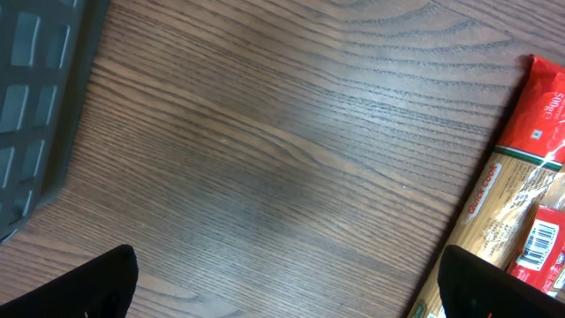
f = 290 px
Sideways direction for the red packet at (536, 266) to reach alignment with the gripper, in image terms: left.
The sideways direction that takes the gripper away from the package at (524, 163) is left.
